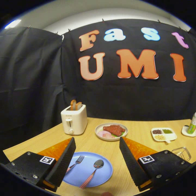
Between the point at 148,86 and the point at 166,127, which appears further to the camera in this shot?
the point at 148,86

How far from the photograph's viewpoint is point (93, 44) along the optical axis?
0.714 meters

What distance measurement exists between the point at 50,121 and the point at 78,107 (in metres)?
0.505

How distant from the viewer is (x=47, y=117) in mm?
791

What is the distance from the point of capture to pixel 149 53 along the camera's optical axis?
1.797 feet

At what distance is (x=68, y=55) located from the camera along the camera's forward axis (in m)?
0.848

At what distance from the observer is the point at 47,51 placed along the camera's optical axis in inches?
28.09

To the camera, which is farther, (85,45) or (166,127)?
(85,45)

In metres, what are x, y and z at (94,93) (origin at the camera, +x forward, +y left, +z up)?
(0.805, 0.028, 0.050)

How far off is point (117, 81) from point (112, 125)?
1.308 feet

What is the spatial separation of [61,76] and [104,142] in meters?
0.878

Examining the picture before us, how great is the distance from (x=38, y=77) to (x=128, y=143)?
0.887 metres

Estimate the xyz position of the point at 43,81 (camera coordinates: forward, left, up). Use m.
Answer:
(0.742, 0.527, 0.193)

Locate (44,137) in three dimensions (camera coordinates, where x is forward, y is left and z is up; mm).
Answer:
(416, 318, -264)

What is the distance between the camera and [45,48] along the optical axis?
68.6cm

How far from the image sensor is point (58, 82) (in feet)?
2.955

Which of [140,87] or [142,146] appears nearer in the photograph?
[142,146]

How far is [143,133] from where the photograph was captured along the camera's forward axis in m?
0.446

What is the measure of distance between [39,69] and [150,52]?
39.17 inches

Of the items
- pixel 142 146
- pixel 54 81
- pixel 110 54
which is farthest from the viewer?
pixel 54 81

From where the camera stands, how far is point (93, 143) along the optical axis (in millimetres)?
389

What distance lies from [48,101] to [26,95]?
0.255 meters

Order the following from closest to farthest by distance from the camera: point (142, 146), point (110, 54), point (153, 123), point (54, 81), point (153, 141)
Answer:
1. point (142, 146)
2. point (153, 141)
3. point (153, 123)
4. point (110, 54)
5. point (54, 81)
